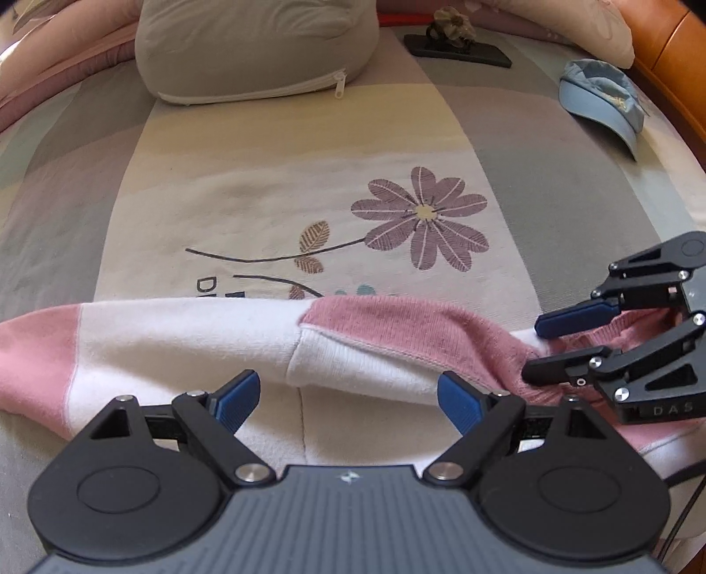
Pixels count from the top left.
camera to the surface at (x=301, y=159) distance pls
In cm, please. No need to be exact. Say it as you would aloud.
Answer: Twenty-seven centimetres
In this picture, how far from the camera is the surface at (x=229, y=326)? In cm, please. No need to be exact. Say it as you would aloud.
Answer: Eighteen centimetres
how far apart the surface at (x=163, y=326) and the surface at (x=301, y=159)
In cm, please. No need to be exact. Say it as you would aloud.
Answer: Eighteen centimetres
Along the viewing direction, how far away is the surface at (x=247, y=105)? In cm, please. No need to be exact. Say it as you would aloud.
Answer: Thirty centimetres
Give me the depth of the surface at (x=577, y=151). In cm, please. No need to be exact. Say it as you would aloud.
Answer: Thirty centimetres
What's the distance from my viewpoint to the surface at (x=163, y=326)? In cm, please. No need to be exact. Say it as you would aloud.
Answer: Nineteen centimetres
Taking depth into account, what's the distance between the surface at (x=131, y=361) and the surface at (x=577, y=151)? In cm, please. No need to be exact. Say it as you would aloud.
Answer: Forty-nine centimetres
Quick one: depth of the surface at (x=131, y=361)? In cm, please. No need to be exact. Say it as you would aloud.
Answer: Nineteen centimetres
